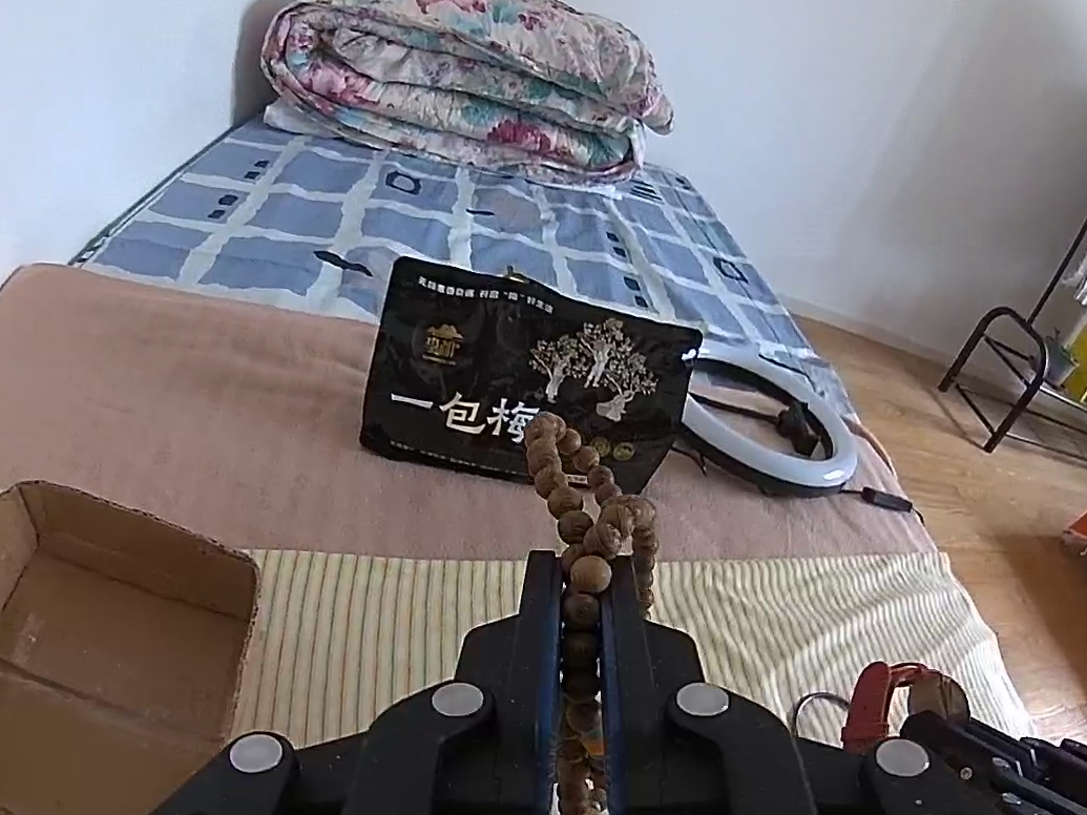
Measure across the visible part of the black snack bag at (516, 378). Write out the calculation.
Real size ≈ 23.4 cm
Edge pixels: (374, 352), (681, 410)
Size in the image = √((681 - 374)² + (410 - 352)²) = 312 px
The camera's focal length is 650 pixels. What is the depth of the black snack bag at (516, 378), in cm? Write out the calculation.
Depth = focal length · real size / size in the image = 650 · 23.4 / 312 = 48.7 cm
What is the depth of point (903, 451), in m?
1.52
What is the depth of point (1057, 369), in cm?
170.3
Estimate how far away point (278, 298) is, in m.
0.60
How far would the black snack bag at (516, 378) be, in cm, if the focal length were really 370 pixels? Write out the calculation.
Depth = focal length · real size / size in the image = 370 · 23.4 / 312 = 27.8 cm
